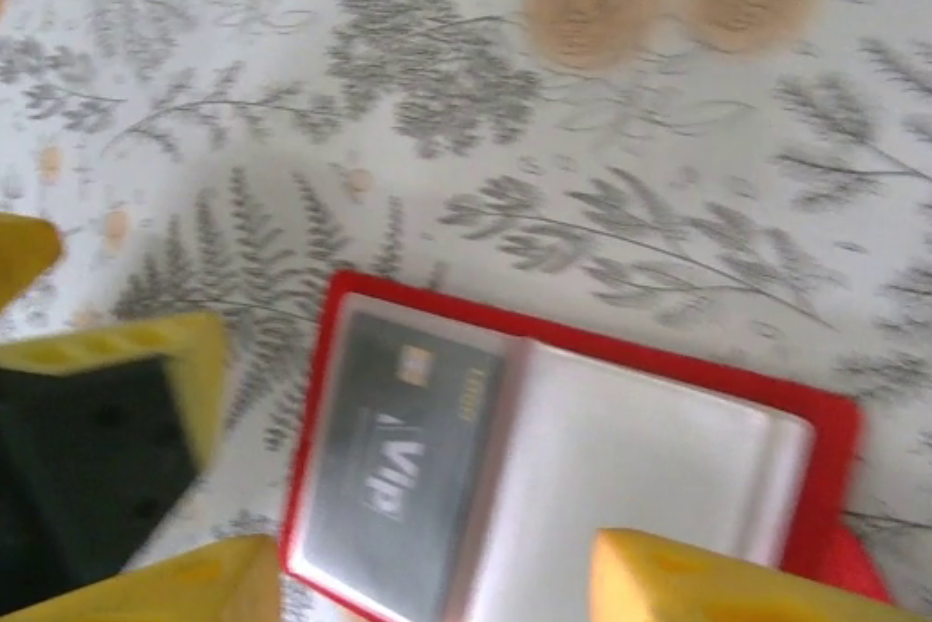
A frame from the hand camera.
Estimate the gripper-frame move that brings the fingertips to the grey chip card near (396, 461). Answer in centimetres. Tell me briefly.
It's 1.0cm left, 6.6cm down and 10.7cm forward in the gripper's frame.
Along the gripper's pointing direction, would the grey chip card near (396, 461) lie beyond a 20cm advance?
no
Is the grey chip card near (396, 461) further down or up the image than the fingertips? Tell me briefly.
The grey chip card near (396, 461) is further up in the image.
